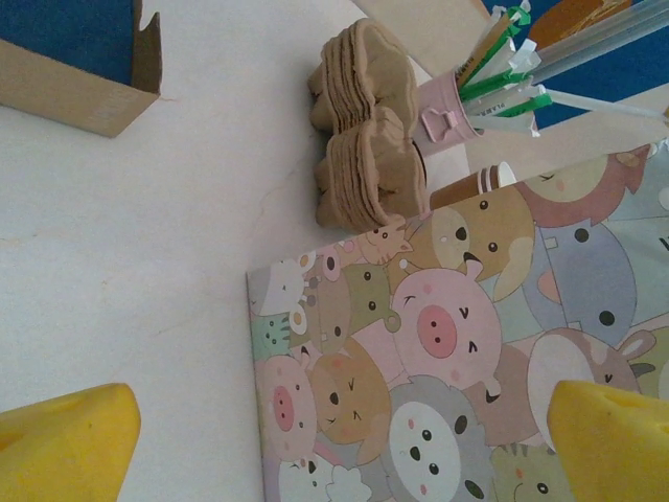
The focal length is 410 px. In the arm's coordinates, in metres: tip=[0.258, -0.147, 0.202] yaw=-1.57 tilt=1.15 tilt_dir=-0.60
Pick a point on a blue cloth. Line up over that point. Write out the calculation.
Blue cloth: at (82, 33)
Going straight down, the gripper lands at: (46, 417)
Offset right in the image ≈ -0.039 m (as if seen from straight overhead; perspective puts the point's pixel right of the landing spot)
Offset up in the image ≈ 0.213 m
Image right, in the arm's axes = (cos(yaw), sin(yaw)) = (cos(-1.57), sin(-1.57)) = (0.001, -1.000)
Image up, in the arm's axes = (-sin(yaw), cos(yaw)) = (1.000, 0.001)
Move = offset right × image right + offset up × image up = -0.039 × (0.001, -1.000) + 0.213 × (1.000, 0.001) = (0.213, 0.039) m
Goal = tip + move = (0.258, -0.147) + (0.213, 0.039) = (0.471, -0.108) m
Length of the move = √(0.213² + 0.039²) = 0.217 m
Lined up before the move (within 0.02 m)? 0.217 ≥ 0.02, so no
